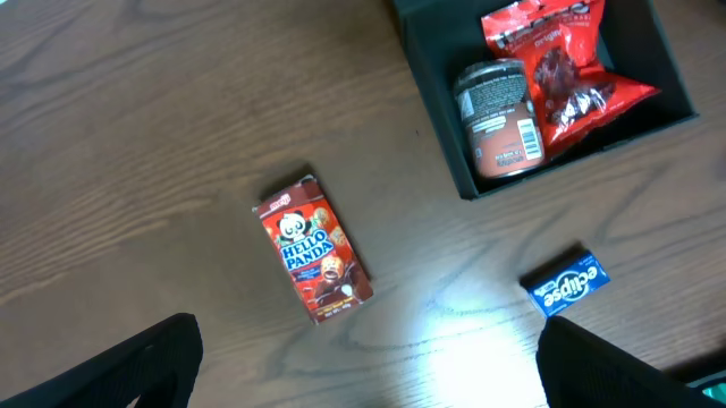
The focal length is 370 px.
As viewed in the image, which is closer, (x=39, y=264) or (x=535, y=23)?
(x=535, y=23)

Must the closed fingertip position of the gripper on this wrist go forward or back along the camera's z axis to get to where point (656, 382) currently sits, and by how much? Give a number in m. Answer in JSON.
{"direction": "back", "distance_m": 0.035}

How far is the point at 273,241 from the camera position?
396 millimetres

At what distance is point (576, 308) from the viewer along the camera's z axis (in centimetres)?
39.9

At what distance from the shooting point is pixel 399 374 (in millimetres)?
425

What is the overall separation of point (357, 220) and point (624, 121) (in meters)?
0.300

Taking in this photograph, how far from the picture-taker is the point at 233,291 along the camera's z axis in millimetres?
446

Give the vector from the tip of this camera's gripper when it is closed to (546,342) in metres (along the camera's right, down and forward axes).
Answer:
(0.046, 0.001, -0.005)

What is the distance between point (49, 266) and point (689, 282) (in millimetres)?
760

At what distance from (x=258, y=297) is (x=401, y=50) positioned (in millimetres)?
333

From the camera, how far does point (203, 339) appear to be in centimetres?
45.2

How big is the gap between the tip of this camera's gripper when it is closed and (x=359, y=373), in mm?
374

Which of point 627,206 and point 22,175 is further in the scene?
point 22,175

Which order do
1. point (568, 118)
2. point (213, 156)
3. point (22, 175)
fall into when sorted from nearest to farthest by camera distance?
point (568, 118), point (213, 156), point (22, 175)

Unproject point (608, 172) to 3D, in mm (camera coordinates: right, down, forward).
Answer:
(261, -33, 392)

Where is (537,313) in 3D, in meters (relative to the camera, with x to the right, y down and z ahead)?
(0.190, 0.122, 0.405)

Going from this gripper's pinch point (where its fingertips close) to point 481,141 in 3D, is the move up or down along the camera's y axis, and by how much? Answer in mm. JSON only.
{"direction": "up", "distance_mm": 92}

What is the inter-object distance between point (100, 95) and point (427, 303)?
0.478 meters

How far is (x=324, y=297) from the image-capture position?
390 mm

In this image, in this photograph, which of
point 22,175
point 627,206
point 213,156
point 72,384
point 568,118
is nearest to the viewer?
point 72,384

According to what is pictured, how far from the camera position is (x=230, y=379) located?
0.449 meters

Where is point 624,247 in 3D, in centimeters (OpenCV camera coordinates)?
(27.9, 4.8, 39.2)

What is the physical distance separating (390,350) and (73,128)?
0.485m

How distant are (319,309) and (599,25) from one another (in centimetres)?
42.3

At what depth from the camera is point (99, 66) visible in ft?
1.509

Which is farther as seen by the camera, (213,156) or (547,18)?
(213,156)

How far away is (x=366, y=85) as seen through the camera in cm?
42.0
